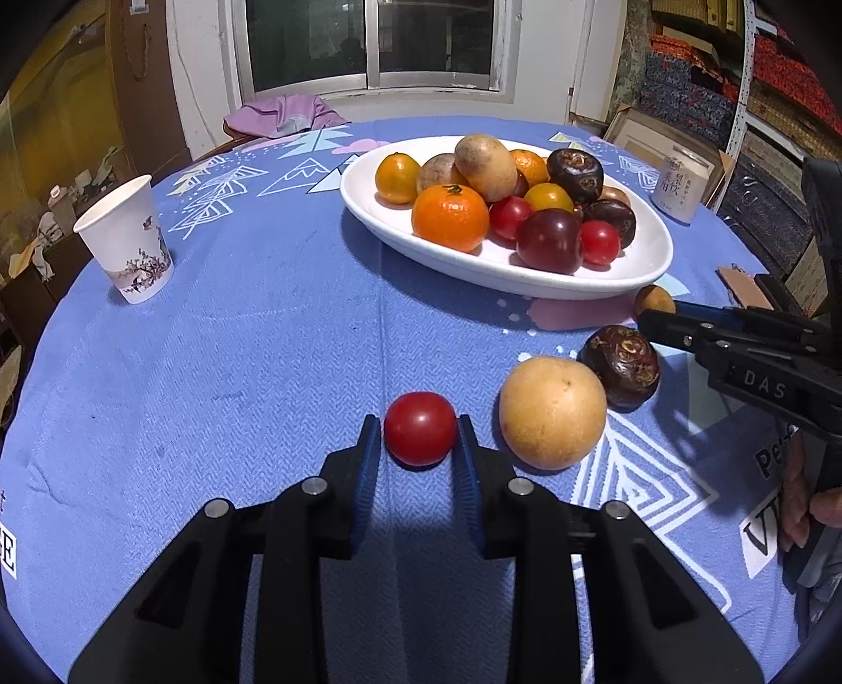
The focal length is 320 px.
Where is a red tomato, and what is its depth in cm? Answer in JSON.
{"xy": [420, 429], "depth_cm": 10.8}
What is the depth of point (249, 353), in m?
0.152
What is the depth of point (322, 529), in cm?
6.4
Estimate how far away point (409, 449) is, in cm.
10.8
